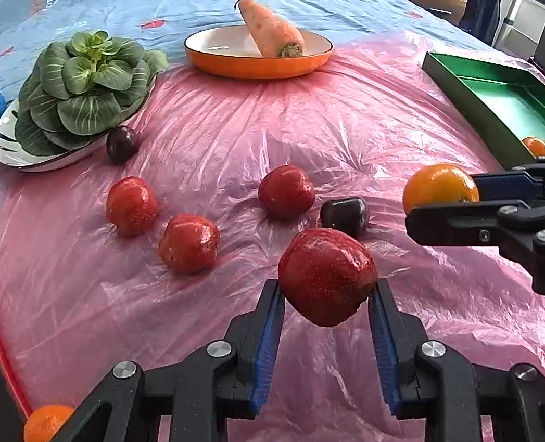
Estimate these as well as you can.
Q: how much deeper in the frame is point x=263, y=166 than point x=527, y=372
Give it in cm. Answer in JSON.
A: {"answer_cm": 15.7}
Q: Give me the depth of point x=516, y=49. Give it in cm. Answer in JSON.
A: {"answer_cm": 125.2}
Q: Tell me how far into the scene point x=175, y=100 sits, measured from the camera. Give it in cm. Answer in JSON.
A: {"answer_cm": 26.7}
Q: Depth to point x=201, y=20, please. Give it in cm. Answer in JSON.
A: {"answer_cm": 42.3}
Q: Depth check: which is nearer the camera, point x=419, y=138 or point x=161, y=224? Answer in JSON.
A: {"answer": "point x=161, y=224"}
